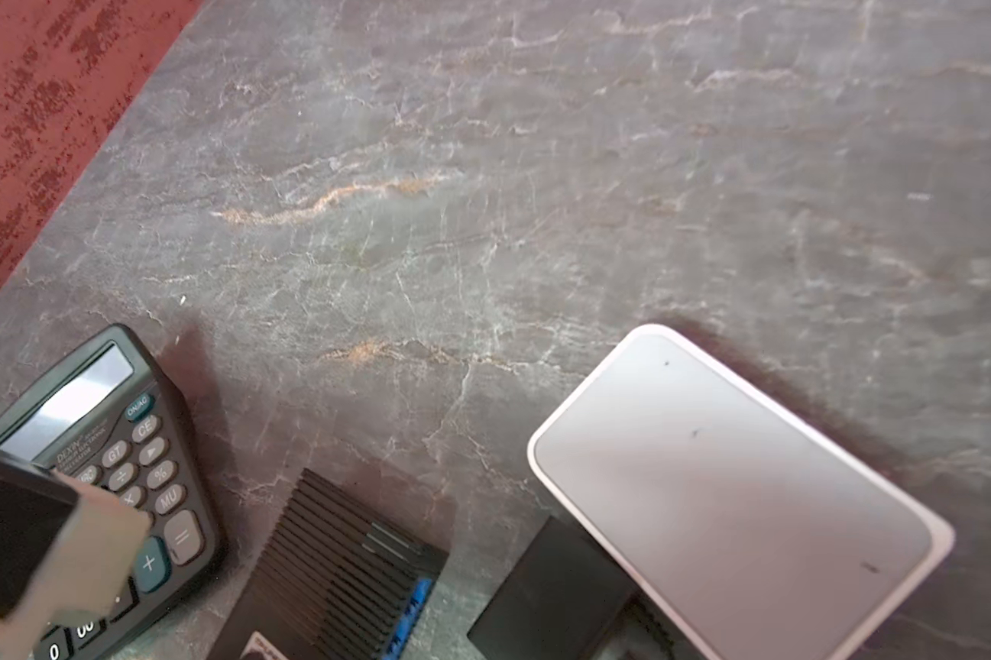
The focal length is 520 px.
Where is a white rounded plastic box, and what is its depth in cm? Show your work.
Position in the image: (742, 515)
Opposite edges: (645, 593), (807, 424)
Apparent span = sqrt((807 - 645)**2 + (593 - 424)**2) = 234 px
True span ~ 7.1 cm
Distance from the camera = focal length * true span / apparent span = 520 * 7.1 / 234 = 15.8 cm
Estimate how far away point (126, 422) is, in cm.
28.1
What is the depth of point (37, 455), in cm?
29.4
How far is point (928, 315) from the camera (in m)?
0.177
